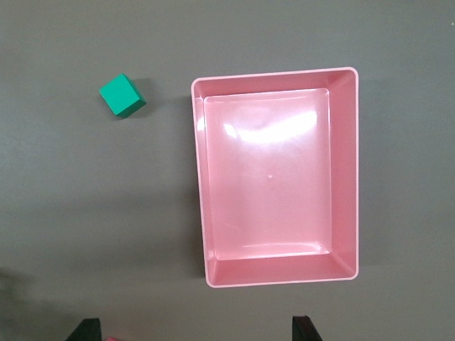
1. Which ways, and how much each, should the gripper shift so its fingertips land on the green cube? (Unit: millimetres)
Left by 136 mm / up by 182 mm / forward by 381 mm.
